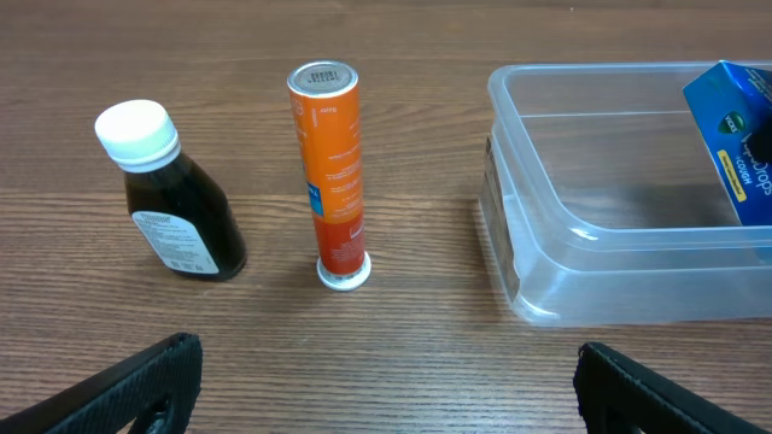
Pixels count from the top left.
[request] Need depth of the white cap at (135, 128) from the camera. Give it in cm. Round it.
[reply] About 17 centimetres from the camera.
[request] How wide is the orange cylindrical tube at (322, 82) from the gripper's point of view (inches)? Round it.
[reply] Best guess: 1 inch.
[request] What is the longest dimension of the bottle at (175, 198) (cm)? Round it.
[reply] Probably 11 centimetres.
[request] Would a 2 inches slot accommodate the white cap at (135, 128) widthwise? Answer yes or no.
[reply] yes
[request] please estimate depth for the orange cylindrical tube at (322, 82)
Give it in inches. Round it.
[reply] I'd estimate 6 inches.
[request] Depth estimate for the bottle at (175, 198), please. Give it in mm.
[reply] It's 194 millimetres away.
